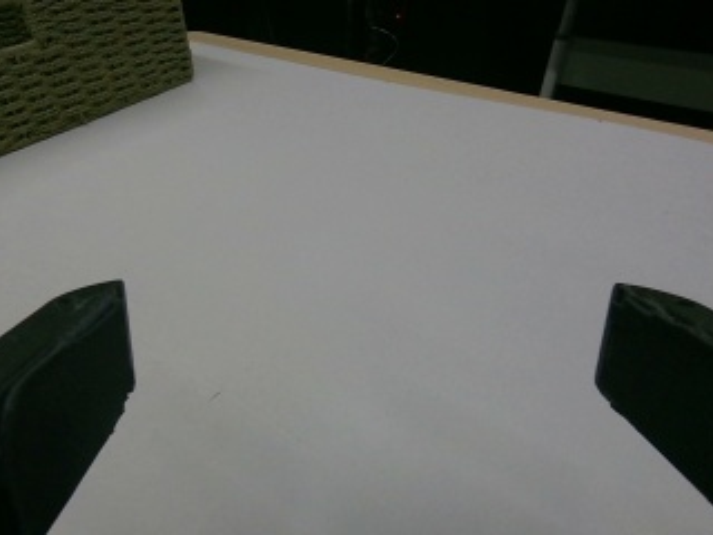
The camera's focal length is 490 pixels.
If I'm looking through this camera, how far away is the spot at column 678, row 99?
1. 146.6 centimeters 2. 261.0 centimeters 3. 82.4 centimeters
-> 1
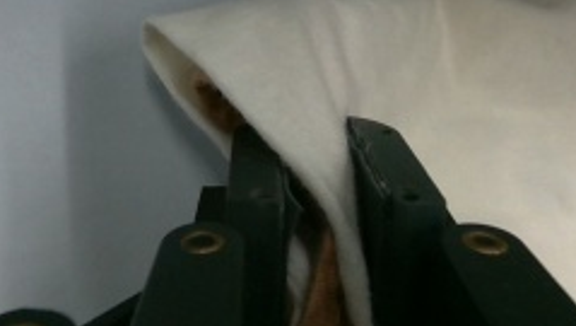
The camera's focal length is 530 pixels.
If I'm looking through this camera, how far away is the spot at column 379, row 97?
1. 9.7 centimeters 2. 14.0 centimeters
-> 2
